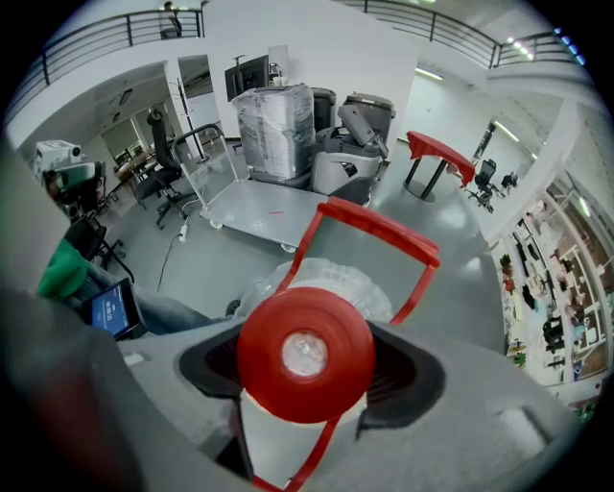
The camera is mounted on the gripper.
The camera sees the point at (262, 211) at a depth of 1157 mm.
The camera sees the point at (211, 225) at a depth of 1332 mm.
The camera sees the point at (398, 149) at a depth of 2935 mm.
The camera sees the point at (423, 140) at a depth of 1119 mm.
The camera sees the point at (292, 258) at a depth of 1128 mm.
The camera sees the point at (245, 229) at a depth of 1056 mm.
